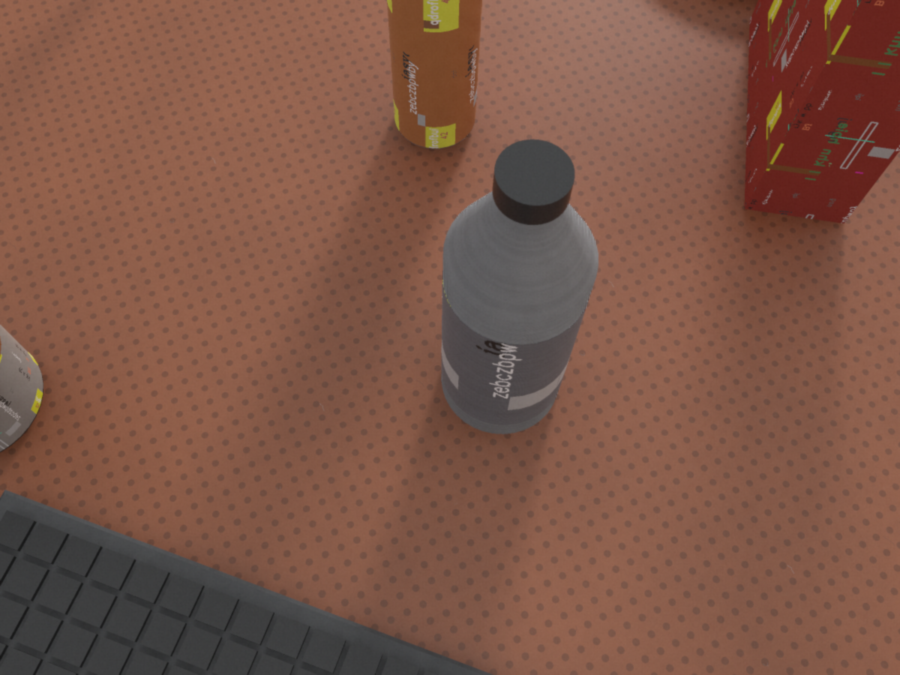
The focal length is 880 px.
Input: Which has the lower depth value, the spot at pixel [463, 75] or the bottle at [514, 291]? Reply in plain English.
Output: The spot at pixel [463, 75] and the bottle at [514, 291] differ in depth, and the closer of them is the bottle at [514, 291].
Input: Estimate the distance between the camera and the spot at pixel [579, 265]. Reply in plain English.
Output: The estimated depth of the spot at pixel [579, 265] from the camera is 36.0 cm.
Input: What's the spatial distance between the bottle at [514, 291] and the spot at pixel [463, 75]? Reply in plain English.
Output: The distance separating the bottle at [514, 291] and the spot at pixel [463, 75] is roughly 21.0 cm.
